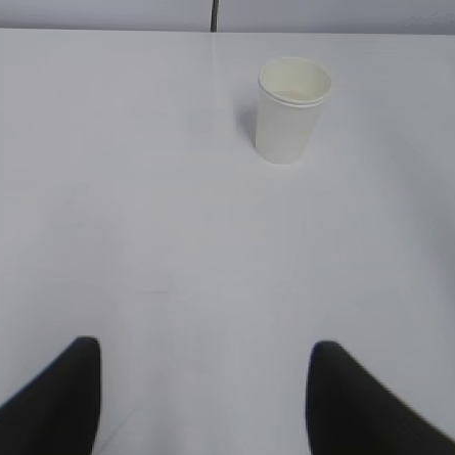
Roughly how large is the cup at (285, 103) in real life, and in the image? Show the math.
Real span ≈ 10.1 cm
Edge pixels: (263, 156), (304, 58)
Span in the image = √((304 - 263)² + (156 - 58)²) = 106 px
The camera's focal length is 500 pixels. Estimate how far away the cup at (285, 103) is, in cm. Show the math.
Distance from the camera = focal length × real span / span in the image = 500 × 10.1 / 106 = 47.6 cm
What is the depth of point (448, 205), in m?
0.48
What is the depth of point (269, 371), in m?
0.37
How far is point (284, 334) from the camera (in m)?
0.39
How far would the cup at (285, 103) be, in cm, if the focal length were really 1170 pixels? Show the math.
Distance from the camera = focal length × real span / span in the image = 1170 × 10.1 / 106 = 111.5 cm
